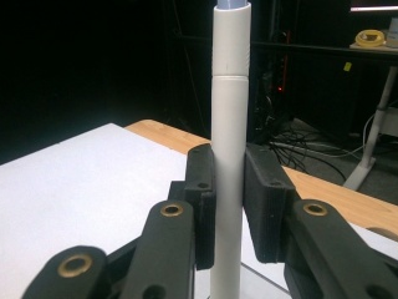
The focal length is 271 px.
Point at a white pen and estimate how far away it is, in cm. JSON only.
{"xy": [229, 143], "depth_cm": 9.3}
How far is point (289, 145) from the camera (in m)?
1.908
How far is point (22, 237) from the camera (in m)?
0.329
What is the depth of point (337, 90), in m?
1.630
